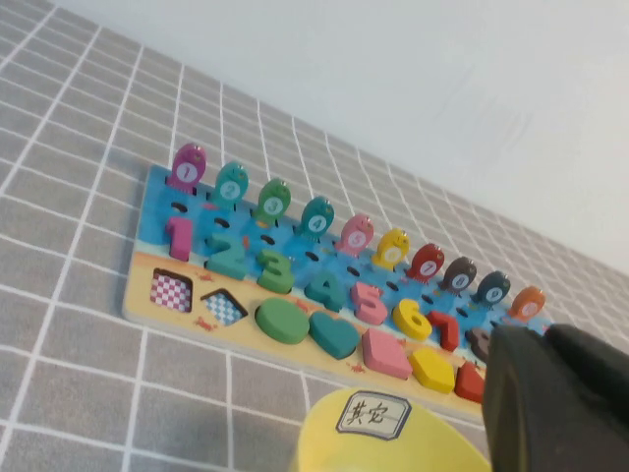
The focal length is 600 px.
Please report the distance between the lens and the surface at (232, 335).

Approximately 13.8 inches.

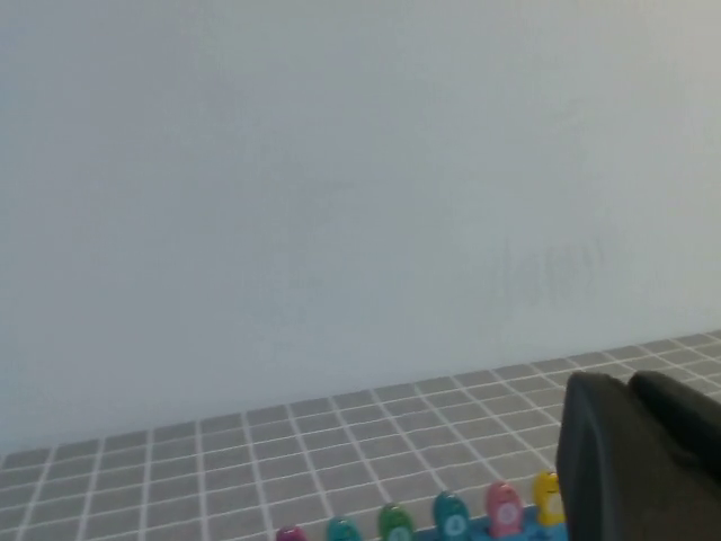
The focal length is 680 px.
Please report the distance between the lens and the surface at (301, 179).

Approximately 26.0 inches.

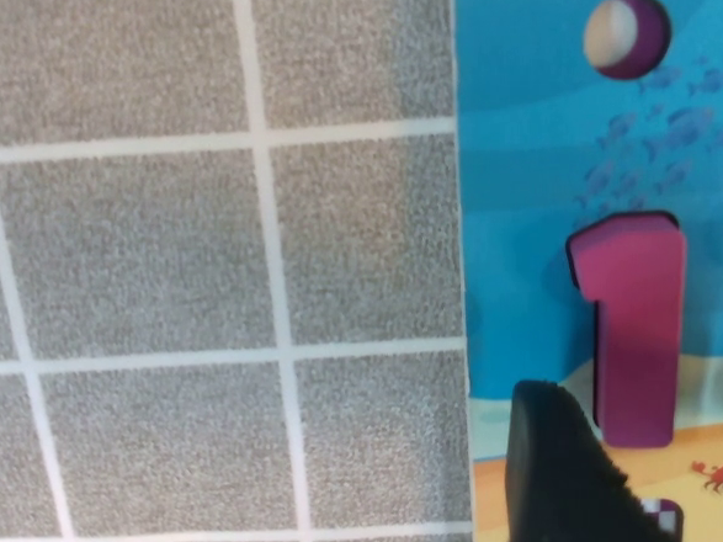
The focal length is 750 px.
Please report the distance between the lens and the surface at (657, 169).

Approximately 4.5 inches.

